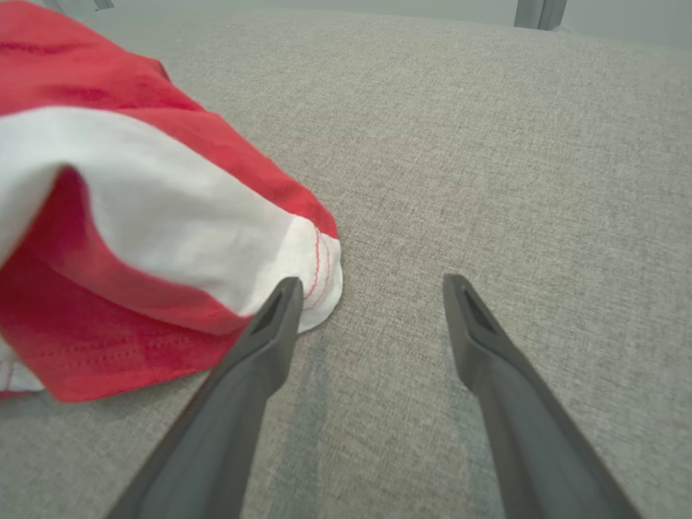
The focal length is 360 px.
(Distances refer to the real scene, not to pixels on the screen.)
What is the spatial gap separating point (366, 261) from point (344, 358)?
38 mm

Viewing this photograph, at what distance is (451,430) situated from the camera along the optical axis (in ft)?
0.33

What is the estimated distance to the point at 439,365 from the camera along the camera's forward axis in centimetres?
11.1

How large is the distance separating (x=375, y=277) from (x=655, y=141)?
5.75 inches

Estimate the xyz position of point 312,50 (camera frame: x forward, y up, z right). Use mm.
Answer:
(258, 153, -24)

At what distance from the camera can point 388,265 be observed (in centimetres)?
13.4

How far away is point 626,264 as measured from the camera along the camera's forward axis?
120 mm

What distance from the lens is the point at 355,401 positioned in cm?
11.0

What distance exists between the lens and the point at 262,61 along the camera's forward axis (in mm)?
254

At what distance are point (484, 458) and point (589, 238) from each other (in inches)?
3.46

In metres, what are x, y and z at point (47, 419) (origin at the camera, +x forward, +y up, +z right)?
(0.130, -0.058, -0.109)

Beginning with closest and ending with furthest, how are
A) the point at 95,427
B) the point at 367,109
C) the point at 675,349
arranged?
the point at 675,349 < the point at 95,427 < the point at 367,109

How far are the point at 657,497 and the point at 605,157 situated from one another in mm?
131

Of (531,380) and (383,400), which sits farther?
(383,400)

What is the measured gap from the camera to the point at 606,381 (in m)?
0.10

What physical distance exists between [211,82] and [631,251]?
0.26 metres

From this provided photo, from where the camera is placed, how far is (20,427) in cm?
13.1

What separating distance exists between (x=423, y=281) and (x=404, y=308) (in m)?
0.01

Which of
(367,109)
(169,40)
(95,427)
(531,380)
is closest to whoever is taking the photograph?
(531,380)

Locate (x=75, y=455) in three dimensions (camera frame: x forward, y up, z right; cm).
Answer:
(12.0, -6.7, -9.2)

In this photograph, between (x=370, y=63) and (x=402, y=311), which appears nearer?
(x=402, y=311)

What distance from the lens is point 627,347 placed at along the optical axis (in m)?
0.10

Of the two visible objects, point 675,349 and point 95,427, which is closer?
point 675,349
